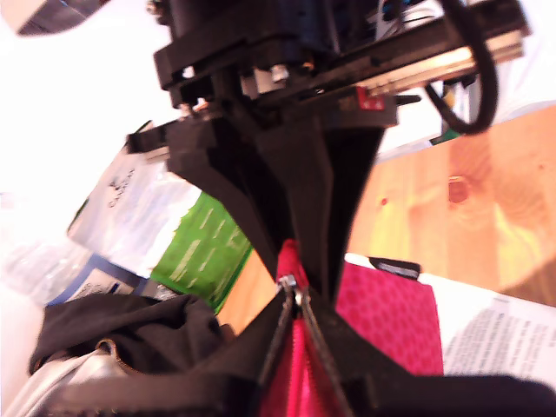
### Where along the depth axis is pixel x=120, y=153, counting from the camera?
21.2in

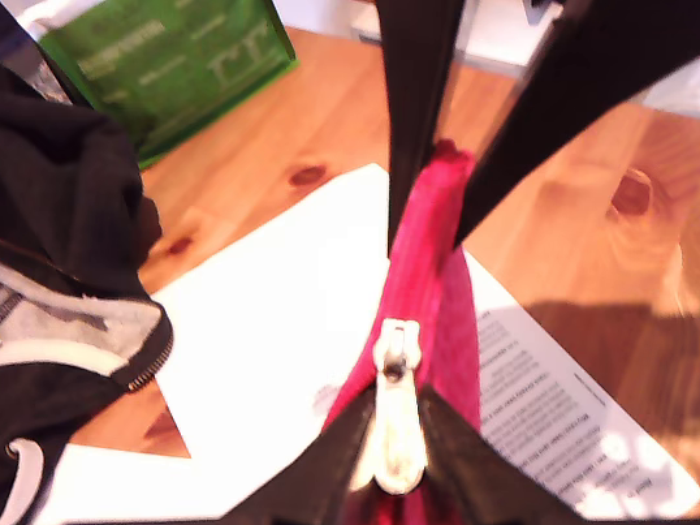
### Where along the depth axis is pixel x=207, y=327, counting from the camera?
15.5in

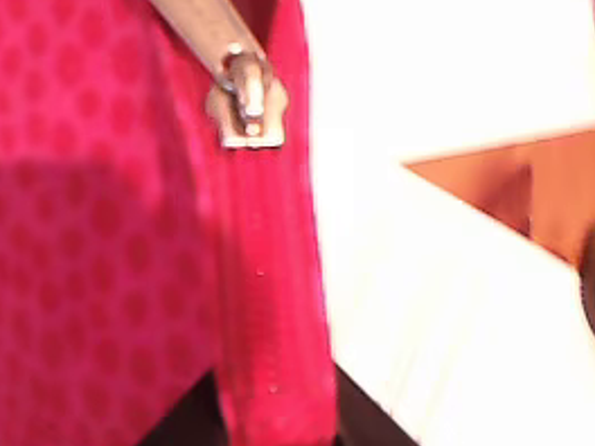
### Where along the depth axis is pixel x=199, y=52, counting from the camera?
4.8in

